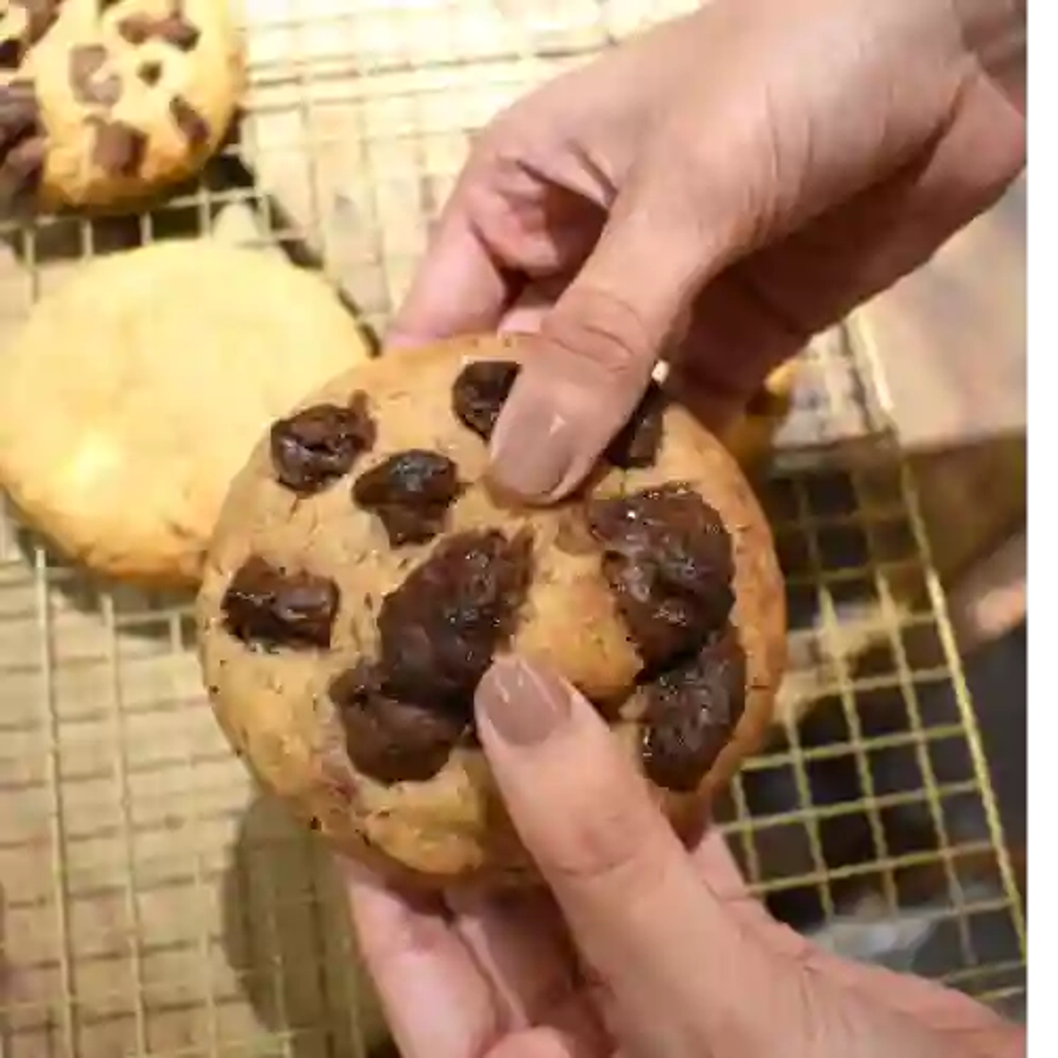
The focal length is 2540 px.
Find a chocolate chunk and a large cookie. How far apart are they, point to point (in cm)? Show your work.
Chocolate chunk: pixel (453, 618), depth: about 39.3 cm
Large cookie: pixel (475, 585), depth: about 39.4 cm
Difference in the image plane: about 0.6 cm
Depth difference = 39.4 - 39.3 = 0.1 cm
Straight-line distance = sqrt(difference in the image plane^2 + depth difference^2) = sqrt(0.6^2 + 0.1^2) = 0.6 cm
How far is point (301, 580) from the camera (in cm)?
41.0
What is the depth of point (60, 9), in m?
0.55
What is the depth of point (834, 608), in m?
0.54
